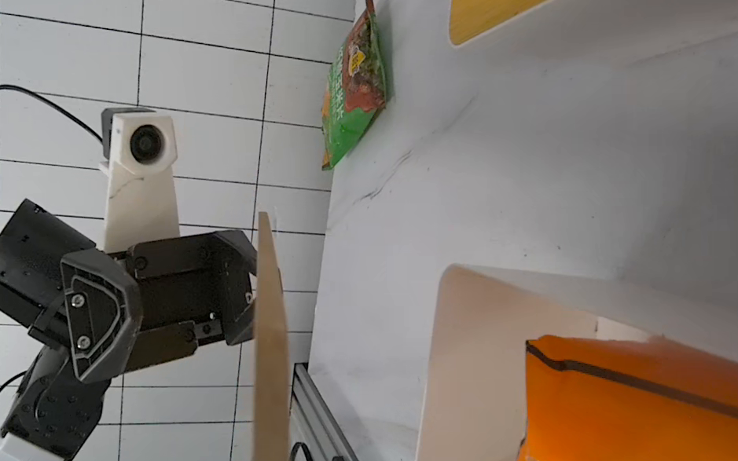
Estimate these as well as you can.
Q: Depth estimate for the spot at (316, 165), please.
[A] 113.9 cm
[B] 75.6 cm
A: B
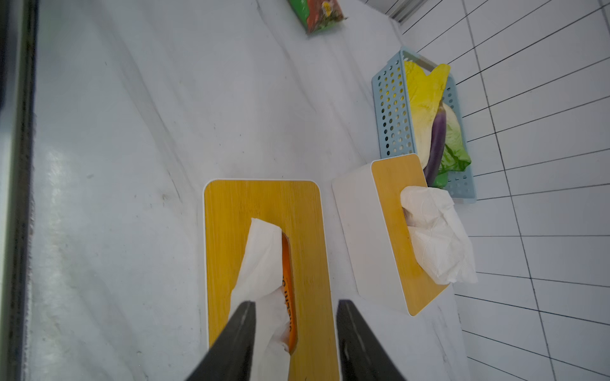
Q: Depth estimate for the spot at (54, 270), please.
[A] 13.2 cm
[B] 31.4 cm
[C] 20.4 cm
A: C
